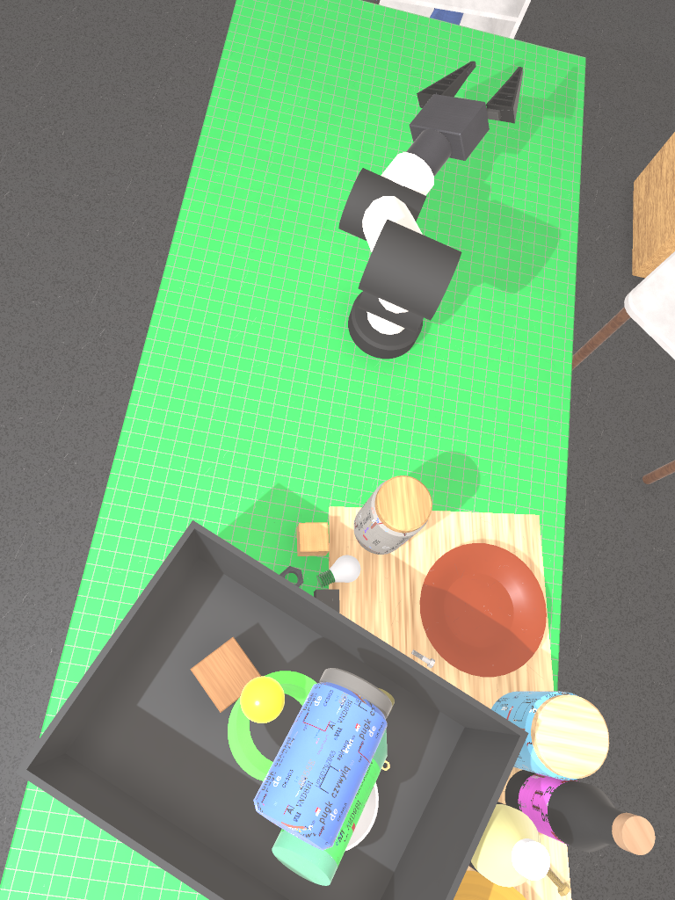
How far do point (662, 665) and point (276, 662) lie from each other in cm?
142.3

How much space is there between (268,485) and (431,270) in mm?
346

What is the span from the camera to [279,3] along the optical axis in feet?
3.771

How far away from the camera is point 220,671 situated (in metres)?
0.771

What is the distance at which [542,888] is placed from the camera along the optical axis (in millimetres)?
807

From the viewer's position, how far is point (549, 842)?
823 mm

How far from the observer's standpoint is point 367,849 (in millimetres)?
789

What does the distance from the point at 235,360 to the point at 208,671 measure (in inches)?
15.49

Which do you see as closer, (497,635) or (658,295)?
(497,635)

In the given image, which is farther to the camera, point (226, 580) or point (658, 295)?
point (658, 295)

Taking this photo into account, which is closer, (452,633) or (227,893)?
(227,893)

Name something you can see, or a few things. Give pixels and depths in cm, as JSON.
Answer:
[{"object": "plate", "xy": [482, 610], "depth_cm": 89.0}]

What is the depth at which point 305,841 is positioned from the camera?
25.73 inches

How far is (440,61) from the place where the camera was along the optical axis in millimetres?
1164

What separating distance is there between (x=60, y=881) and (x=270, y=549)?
402mm

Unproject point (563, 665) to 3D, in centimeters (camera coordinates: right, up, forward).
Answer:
(57.4, -54.7, 184.2)

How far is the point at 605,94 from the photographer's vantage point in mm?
2479

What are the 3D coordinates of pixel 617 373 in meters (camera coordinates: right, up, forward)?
(0.824, 0.224, 2.138)
